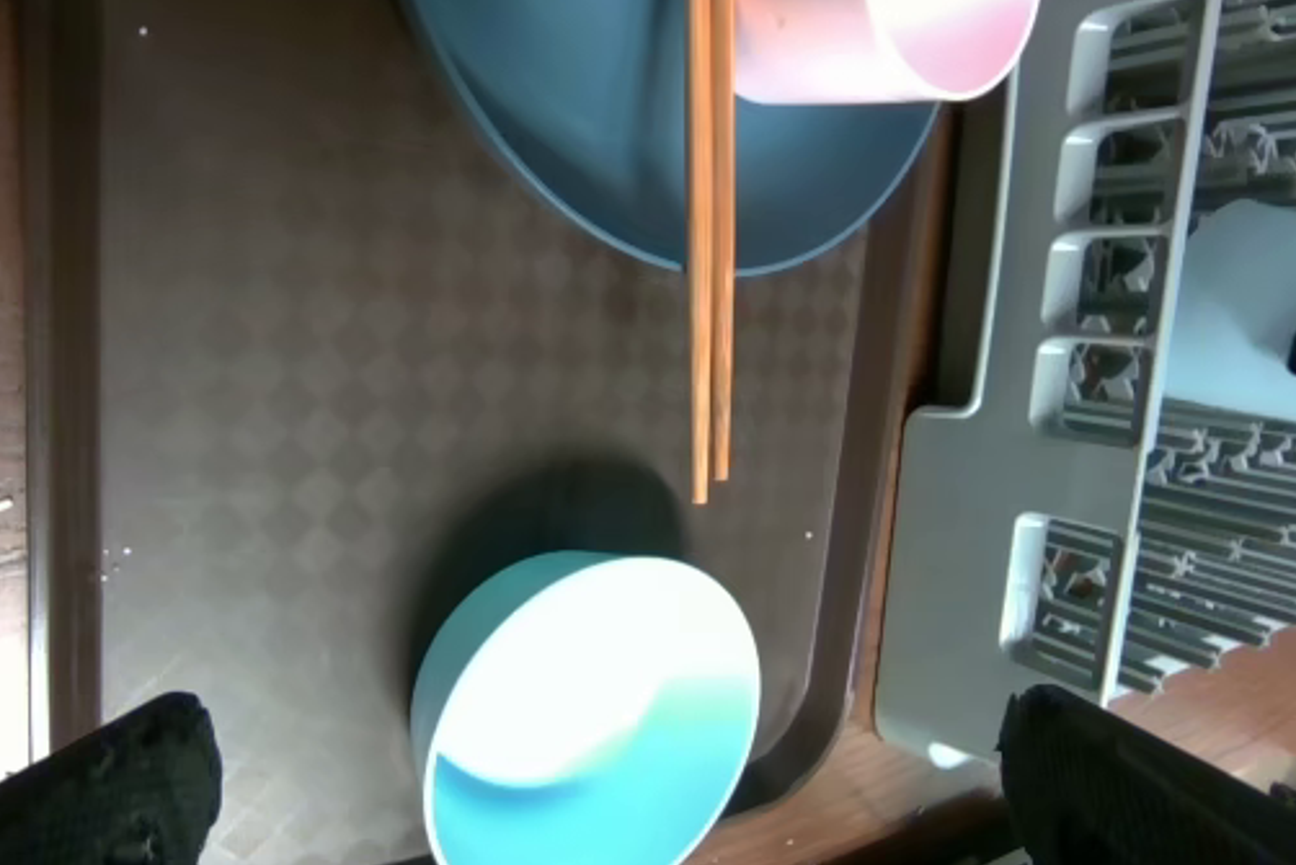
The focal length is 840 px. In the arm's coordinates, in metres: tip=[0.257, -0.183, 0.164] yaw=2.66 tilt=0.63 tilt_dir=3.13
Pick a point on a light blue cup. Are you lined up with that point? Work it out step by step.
Light blue cup: at (587, 672)
Going straight down, the gripper lands at: (269, 463)
Offset right in the image ≈ 0.104 m
Offset up in the image ≈ -0.088 m
Image right, in the arm's axes = (cos(yaw), sin(yaw)) = (cos(2.66), sin(2.66)) = (-0.886, 0.463)
Image up, in the arm's axes = (-sin(yaw), cos(yaw)) = (-0.463, -0.886)
Move = offset right × image right + offset up × image up = 0.104 × (-0.886, 0.463) + (-0.088) × (-0.463, -0.886) = (-0.051, 0.126) m
New position = tip + move = (0.257, -0.183) + (-0.051, 0.126) = (0.206, -0.057) m
Distance to move = √((-0.051)² + 0.126²) = 0.136 m
Lined up (within 0.02 m)? 0.136 ≥ 0.02, so no
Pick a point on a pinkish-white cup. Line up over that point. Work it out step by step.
Pinkish-white cup: at (858, 37)
Going straight down, the gripper lands at: (269, 463)
Offset right in the image ≈ 0.137 m
Offset up in the image ≈ 0.114 m
Image right, in the arm's axes = (cos(yaw), sin(yaw)) = (cos(2.66), sin(2.66)) = (-0.886, 0.463)
Image up, in the arm's axes = (-sin(yaw), cos(yaw)) = (-0.463, -0.886)
Move = offset right × image right + offset up × image up = 0.137 × (-0.886, 0.463) + 0.114 × (-0.463, -0.886) = (-0.174, -0.038) m
New position = tip + move = (0.257, -0.183) + (-0.174, -0.038) = (0.083, -0.221) m
Distance to move = √((-0.174)² + (-0.038)²) = 0.178 m
Lined up to begin with (within 0.02 m)? 0.178 ≥ 0.02, so no
